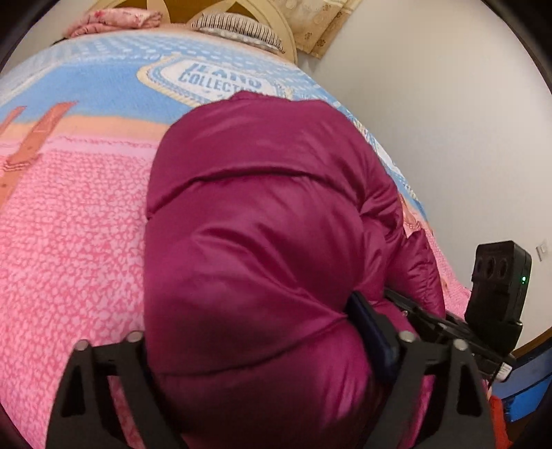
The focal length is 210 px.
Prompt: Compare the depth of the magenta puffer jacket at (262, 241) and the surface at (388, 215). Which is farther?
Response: surface at (388, 215)

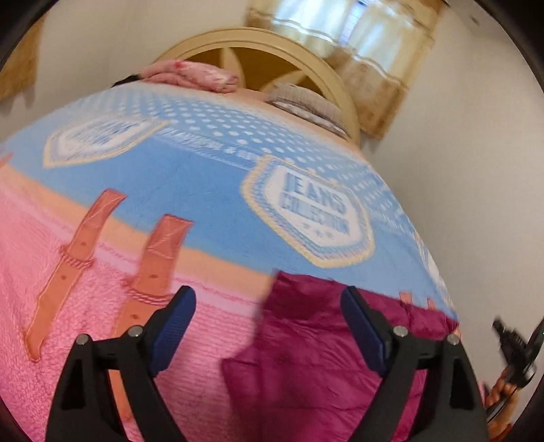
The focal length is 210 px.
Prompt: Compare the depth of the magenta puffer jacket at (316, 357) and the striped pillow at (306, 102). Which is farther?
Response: striped pillow

